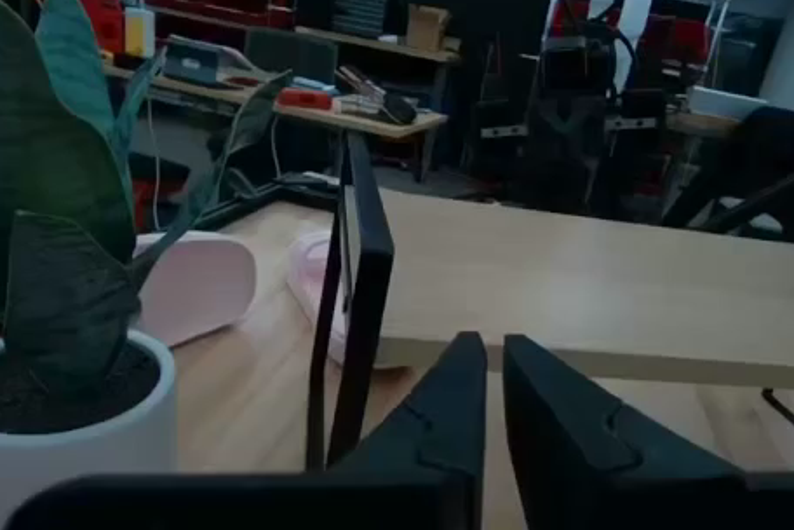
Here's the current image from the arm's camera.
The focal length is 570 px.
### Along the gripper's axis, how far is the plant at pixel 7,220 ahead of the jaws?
about 8 centimeters

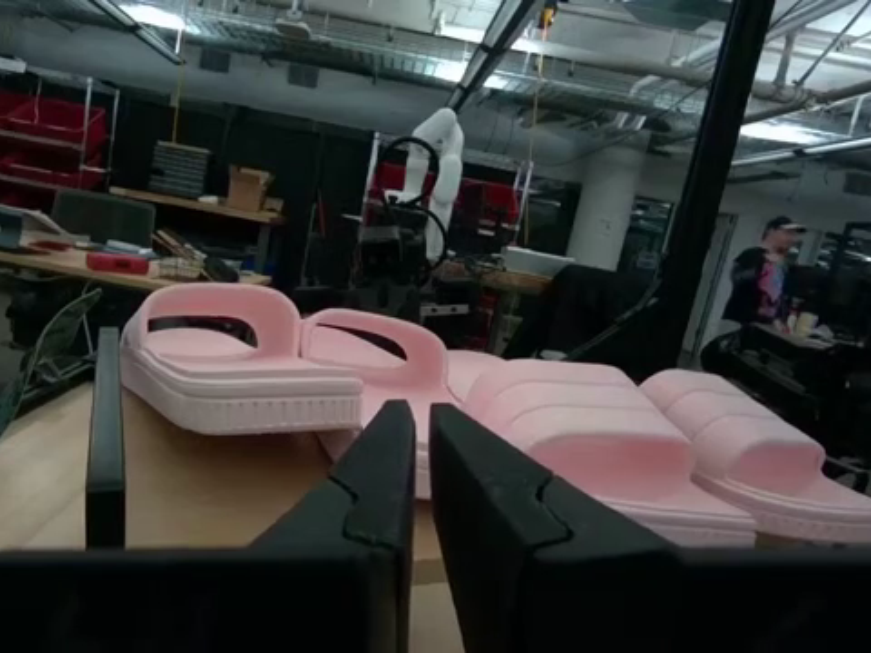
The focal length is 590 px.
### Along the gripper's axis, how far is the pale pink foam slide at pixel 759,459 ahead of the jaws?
about 17 centimeters

